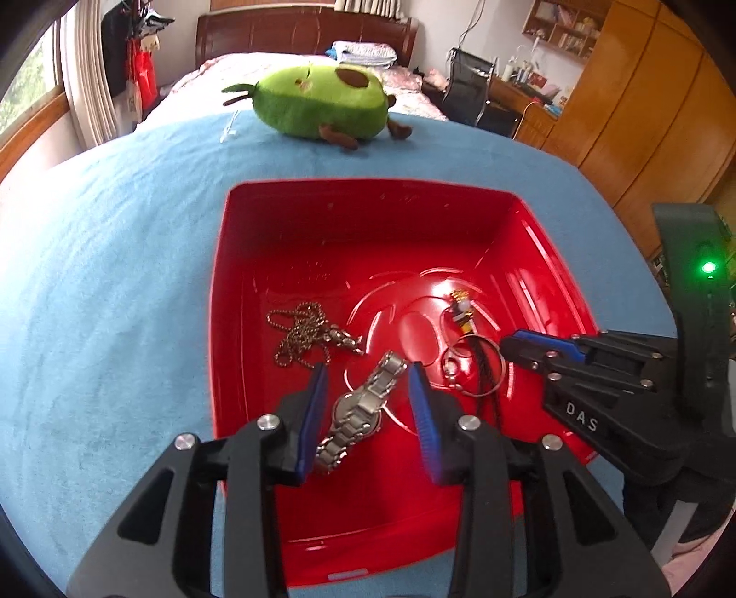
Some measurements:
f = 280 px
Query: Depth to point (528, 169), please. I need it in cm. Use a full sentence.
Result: Looking through the camera, point (528, 169) is about 43.1 cm away.
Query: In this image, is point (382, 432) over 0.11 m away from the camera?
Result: yes
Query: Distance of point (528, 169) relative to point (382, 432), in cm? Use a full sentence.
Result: distance from point (382, 432) to point (528, 169) is roughly 51.9 cm
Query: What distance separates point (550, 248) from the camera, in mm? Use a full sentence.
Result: Measured from the camera, point (550, 248) is 204 mm away.
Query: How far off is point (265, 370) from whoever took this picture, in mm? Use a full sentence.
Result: From the viewpoint of this photo, point (265, 370) is 176 mm away.
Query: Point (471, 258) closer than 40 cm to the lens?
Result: yes
